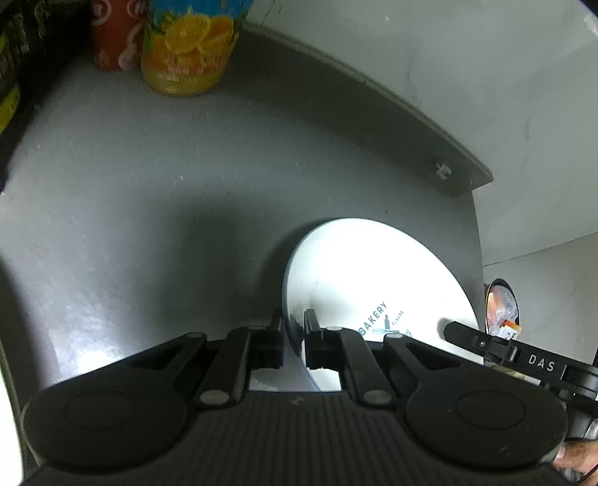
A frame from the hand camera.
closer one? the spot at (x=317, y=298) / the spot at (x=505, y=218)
the spot at (x=317, y=298)
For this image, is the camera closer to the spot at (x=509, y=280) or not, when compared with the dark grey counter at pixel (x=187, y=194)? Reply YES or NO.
NO
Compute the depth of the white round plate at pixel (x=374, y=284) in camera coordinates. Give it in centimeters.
20.4 cm
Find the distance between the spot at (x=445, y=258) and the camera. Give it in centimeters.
31.8 cm
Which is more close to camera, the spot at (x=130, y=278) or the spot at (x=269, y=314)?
the spot at (x=130, y=278)
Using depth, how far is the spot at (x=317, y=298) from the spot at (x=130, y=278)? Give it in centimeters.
12.5 cm
